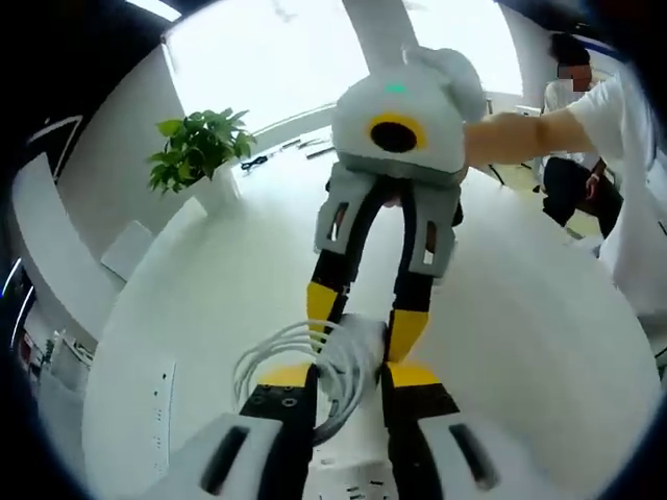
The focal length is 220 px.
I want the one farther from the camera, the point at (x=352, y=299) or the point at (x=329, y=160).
the point at (x=329, y=160)
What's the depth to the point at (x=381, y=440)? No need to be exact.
12 centimeters
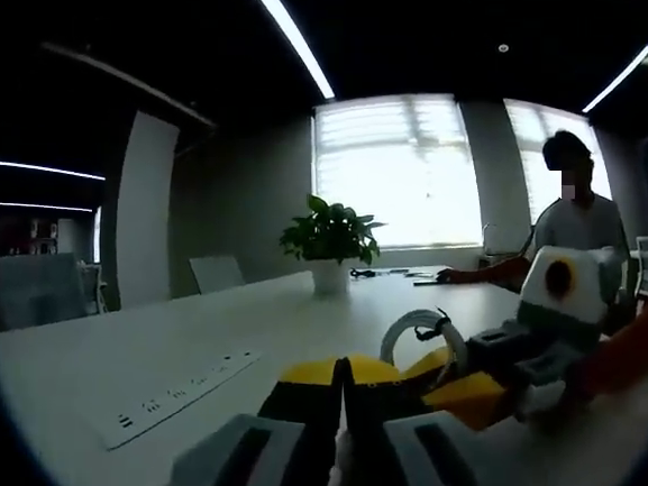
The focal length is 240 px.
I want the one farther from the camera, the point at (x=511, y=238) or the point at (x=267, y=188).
the point at (x=267, y=188)
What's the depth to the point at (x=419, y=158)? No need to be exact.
222 centimeters
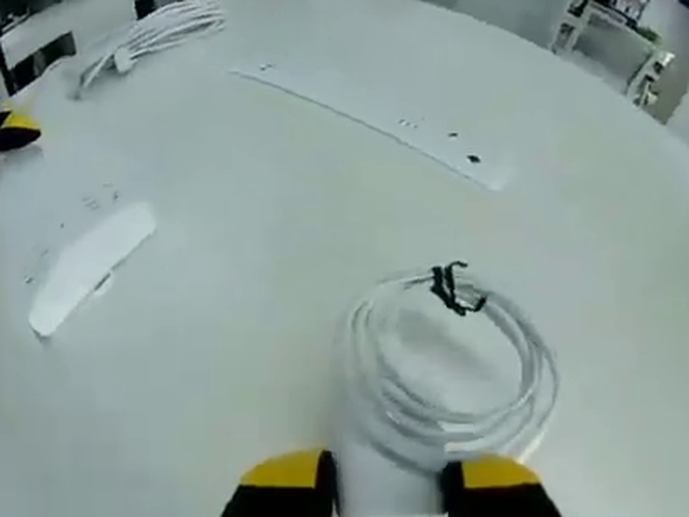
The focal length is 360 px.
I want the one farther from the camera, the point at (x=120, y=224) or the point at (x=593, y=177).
the point at (x=593, y=177)
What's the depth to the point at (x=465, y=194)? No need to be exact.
23 centimeters
